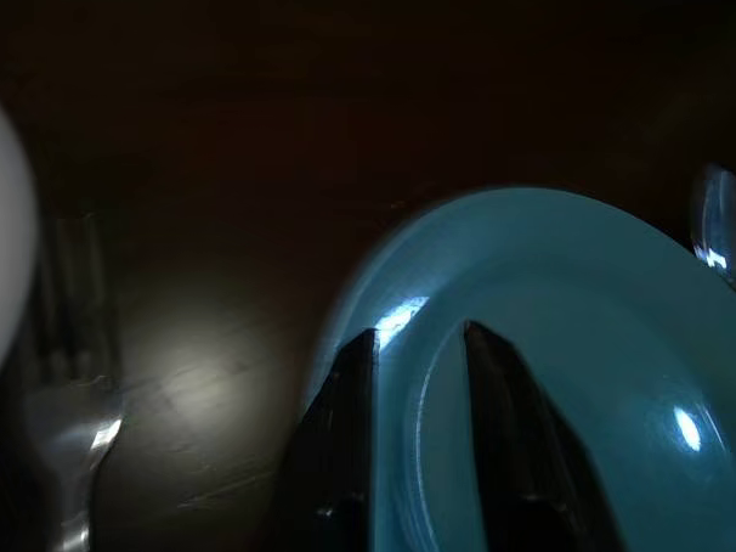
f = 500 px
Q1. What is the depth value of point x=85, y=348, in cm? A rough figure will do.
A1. roughly 14cm

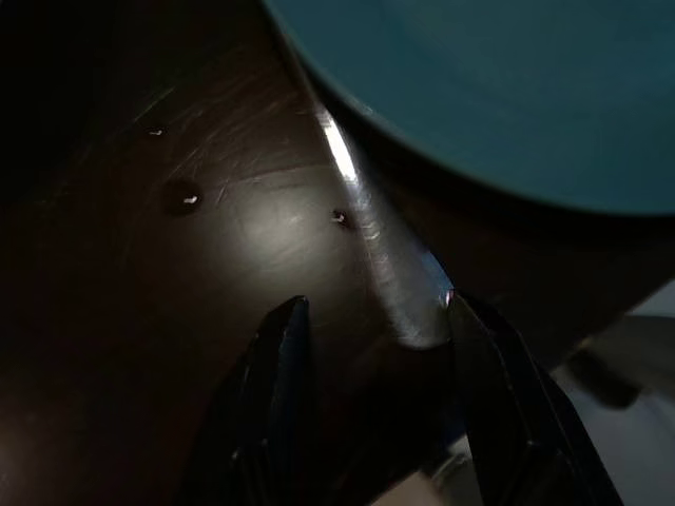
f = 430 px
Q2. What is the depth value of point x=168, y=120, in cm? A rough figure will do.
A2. roughly 13cm

